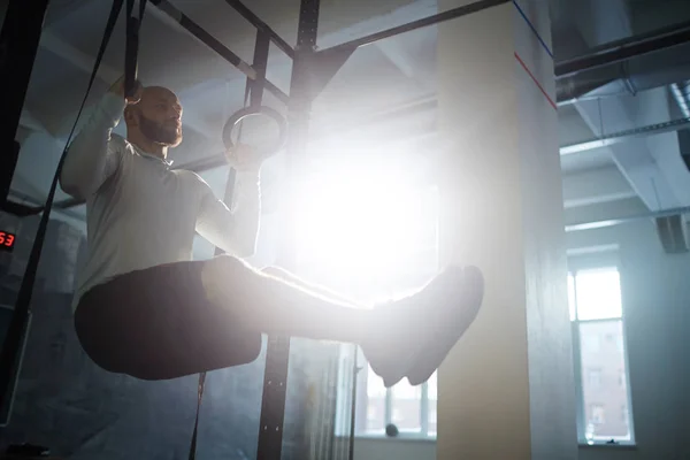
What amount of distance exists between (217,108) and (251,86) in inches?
109

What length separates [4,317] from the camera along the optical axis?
4.63 m

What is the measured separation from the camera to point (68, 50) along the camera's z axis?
395cm

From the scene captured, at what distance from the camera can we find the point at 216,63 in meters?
3.78

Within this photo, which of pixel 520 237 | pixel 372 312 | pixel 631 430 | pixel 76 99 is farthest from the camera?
pixel 631 430

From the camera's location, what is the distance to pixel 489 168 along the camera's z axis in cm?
224

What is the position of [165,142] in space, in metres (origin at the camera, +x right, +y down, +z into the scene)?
(-0.55, -0.27, 1.77)

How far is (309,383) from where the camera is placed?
695cm

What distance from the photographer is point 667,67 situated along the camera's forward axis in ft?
10.1

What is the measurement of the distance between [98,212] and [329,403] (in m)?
5.82

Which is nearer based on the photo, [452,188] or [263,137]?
[452,188]

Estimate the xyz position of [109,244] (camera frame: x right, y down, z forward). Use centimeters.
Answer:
(-62, 4, 150)

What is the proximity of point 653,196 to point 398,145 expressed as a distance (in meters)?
2.27

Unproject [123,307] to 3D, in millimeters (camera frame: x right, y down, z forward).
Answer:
(-525, 184, 1359)

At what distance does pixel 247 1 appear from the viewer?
322 centimetres

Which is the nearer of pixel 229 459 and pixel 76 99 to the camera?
pixel 76 99

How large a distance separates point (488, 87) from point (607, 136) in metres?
2.05

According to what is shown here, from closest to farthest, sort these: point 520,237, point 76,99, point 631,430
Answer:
point 520,237 < point 76,99 < point 631,430

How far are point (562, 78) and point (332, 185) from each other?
97.1 inches

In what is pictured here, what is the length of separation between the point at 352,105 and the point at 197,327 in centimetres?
346

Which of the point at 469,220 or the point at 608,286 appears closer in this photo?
the point at 469,220

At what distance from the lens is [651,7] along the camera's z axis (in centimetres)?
339

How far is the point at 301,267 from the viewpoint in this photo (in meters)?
7.01
